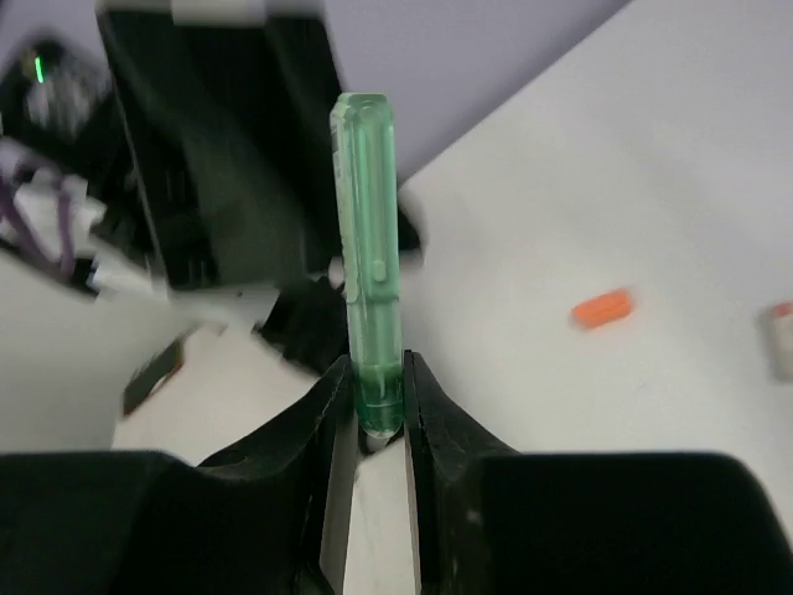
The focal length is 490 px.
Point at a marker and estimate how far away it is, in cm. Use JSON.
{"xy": [362, 120], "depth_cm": 10.7}
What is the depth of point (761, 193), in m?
0.385
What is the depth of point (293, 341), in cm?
44.1
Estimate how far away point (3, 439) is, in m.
0.900
